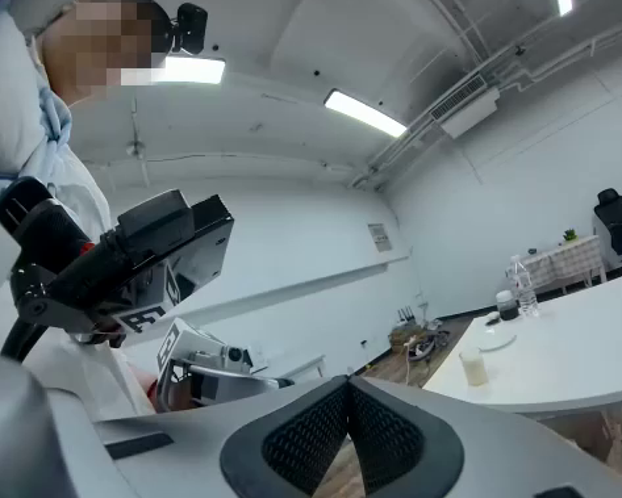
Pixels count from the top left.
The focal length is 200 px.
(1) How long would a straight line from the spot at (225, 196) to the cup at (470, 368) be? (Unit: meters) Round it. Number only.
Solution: 2.7
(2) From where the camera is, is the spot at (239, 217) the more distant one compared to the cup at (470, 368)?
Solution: yes
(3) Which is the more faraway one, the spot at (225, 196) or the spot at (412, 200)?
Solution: spot at (412, 200)
